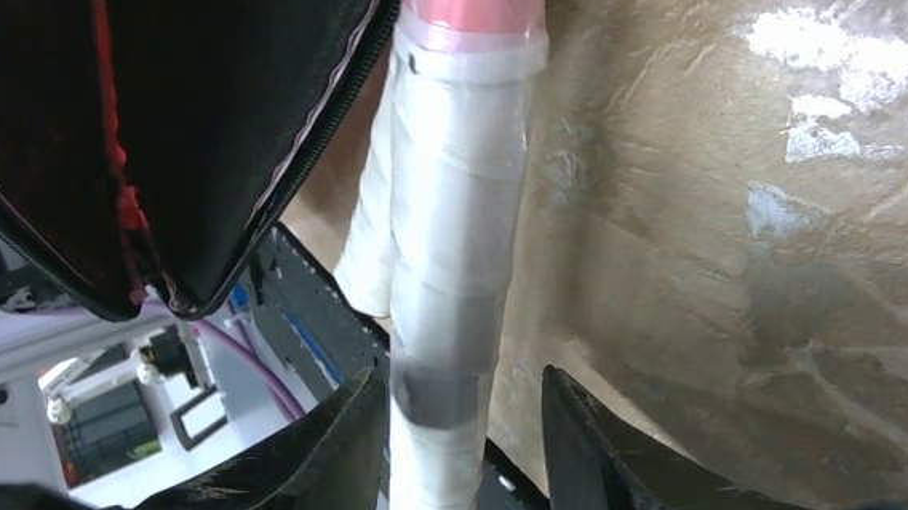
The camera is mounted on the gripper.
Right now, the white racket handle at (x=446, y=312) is 3.1 cm from the gripper tips.
